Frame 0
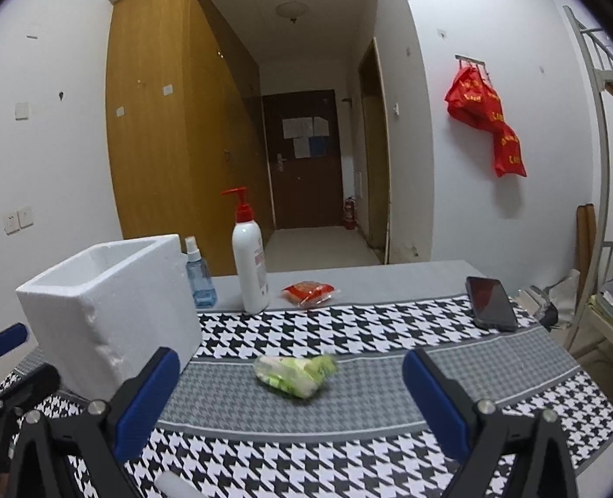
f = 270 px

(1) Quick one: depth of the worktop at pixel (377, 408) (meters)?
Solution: Approximately 0.23m.
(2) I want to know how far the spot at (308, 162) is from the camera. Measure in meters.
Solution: Approximately 3.75m.
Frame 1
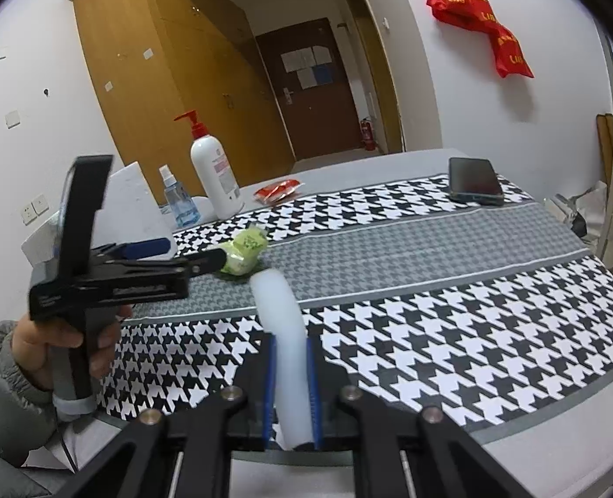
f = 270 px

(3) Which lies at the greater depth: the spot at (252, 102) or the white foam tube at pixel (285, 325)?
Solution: The spot at (252, 102).
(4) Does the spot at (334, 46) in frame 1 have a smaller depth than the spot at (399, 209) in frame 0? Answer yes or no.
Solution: No.
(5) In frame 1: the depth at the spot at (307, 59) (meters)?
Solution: Approximately 3.04m.
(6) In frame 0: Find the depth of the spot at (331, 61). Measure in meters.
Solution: Approximately 3.23m.
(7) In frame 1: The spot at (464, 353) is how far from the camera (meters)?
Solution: Approximately 0.14m.
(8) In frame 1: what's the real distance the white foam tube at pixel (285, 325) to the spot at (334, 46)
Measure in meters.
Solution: Approximately 3.98m.
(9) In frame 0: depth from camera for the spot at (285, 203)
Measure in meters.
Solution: Approximately 3.94m.
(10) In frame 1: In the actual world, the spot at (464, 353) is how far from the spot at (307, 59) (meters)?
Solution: Approximately 3.96m.
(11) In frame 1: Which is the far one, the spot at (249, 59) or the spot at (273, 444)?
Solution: The spot at (249, 59).
